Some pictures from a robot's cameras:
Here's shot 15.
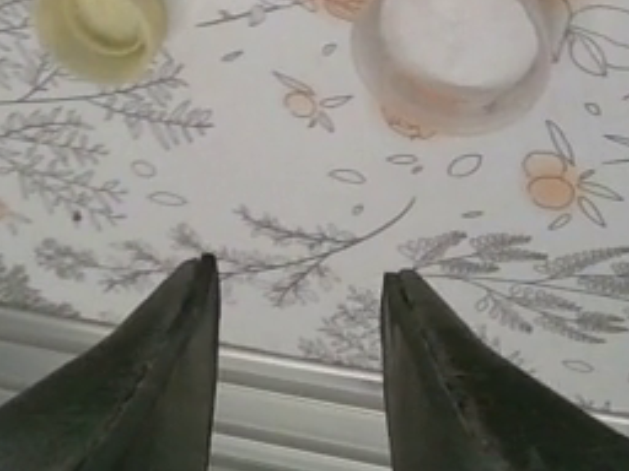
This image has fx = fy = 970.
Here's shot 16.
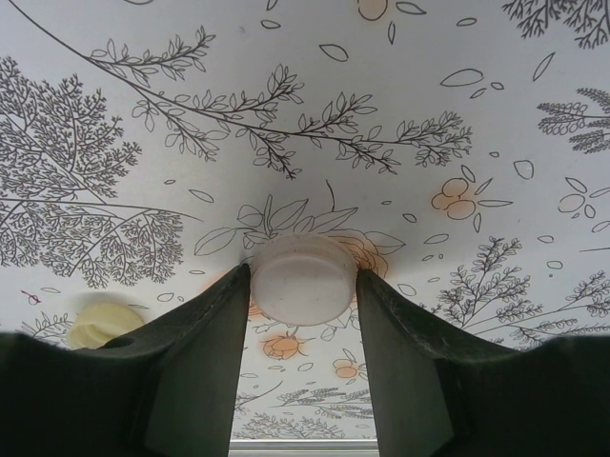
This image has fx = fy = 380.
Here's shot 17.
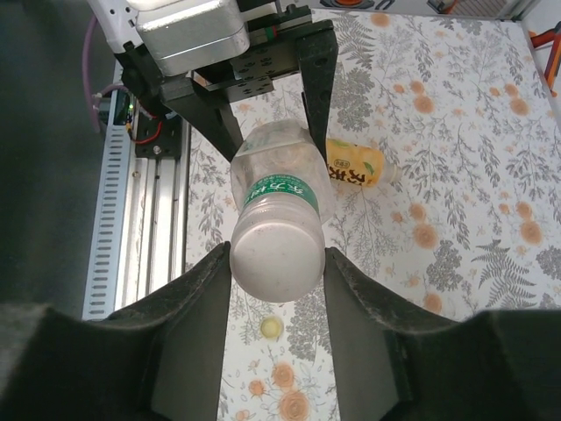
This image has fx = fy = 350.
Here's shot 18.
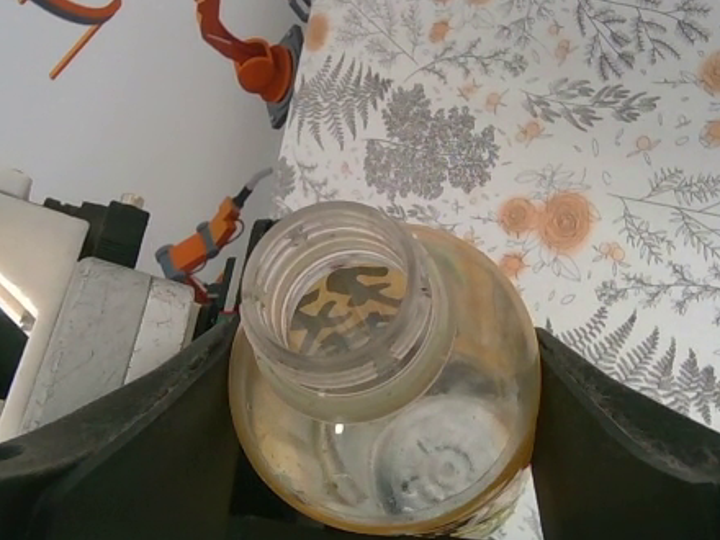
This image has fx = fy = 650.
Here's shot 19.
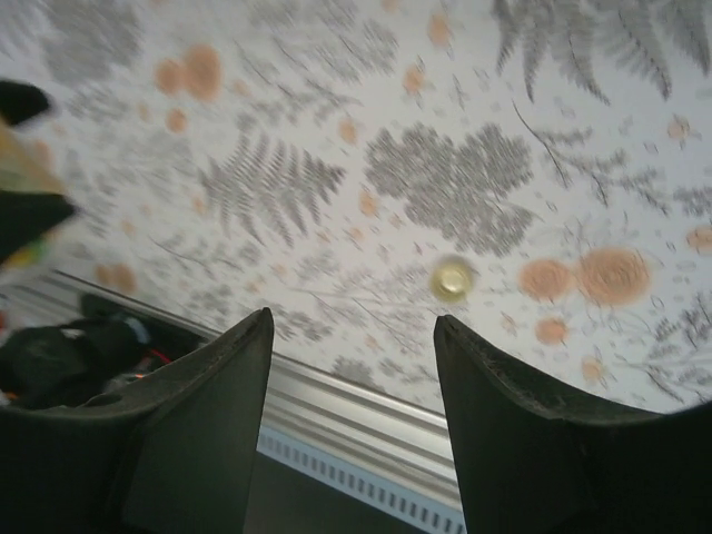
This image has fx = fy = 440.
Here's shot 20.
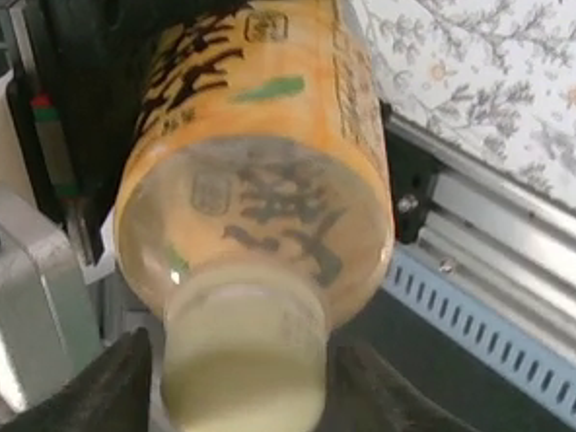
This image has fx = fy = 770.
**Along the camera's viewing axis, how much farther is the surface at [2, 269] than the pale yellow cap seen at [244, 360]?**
Roughly 0.025 m.

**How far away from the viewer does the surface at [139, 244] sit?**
Roughly 0.165 m.

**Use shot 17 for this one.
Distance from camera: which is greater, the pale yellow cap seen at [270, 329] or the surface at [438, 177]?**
The surface at [438, 177].

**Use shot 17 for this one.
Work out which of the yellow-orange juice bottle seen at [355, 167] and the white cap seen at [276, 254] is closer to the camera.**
The white cap.

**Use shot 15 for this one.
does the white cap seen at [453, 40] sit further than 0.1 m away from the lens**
Yes.

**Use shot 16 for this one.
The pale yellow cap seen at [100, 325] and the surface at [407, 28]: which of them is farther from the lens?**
The pale yellow cap seen at [100, 325].

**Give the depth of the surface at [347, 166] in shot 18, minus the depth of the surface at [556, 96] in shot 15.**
0.432 m.

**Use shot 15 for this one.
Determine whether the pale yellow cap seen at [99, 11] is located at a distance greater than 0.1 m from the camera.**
Yes.

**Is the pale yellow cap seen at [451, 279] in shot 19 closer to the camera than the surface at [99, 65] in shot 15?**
No.

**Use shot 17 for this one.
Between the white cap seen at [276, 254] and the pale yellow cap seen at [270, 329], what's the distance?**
Roughly 0.381 m.

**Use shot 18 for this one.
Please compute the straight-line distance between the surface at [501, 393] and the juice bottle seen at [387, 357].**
Roughly 0.027 m.

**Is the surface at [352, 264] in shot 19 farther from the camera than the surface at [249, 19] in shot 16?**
Yes.

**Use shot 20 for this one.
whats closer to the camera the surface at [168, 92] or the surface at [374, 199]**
The surface at [374, 199].

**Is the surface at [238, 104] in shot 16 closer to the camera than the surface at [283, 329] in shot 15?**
Yes.

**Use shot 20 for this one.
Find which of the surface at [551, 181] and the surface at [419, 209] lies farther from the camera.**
The surface at [419, 209].

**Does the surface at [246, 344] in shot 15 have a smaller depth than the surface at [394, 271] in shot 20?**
Yes.

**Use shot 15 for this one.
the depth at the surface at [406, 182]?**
Roughly 0.243 m.

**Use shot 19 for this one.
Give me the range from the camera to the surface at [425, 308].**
Roughly 0.350 m.

